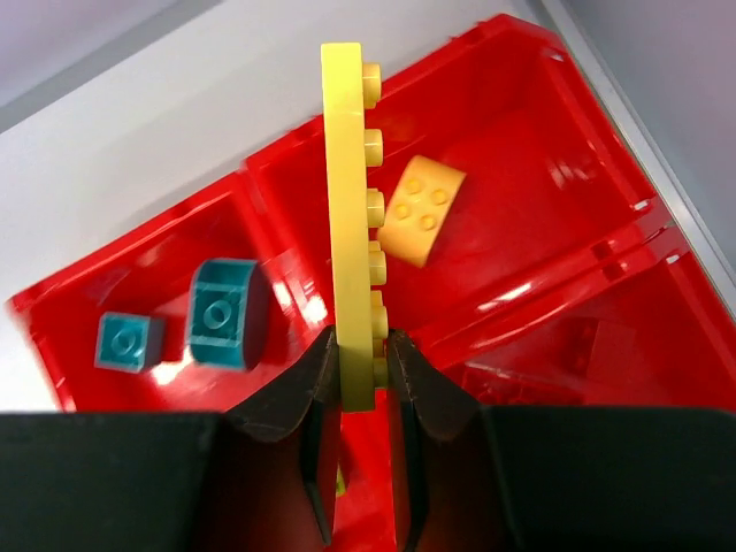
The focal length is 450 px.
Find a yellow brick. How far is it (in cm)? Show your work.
Location: (421, 209)
Edges: (396, 256), (439, 164)
Span in the image = sqrt((439 - 396)**2 + (256 - 164)**2) = 102 px
True span ~ 5.7 cm
Depth = focal length * true span / span in the image = 450 * 5.7 / 102 = 25.1 cm
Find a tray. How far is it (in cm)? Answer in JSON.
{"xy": [541, 114], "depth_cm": 25.3}
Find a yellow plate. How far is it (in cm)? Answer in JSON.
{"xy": [345, 173], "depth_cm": 11.1}
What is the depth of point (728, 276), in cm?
26.4
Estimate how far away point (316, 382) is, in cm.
9.6
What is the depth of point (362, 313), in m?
0.119
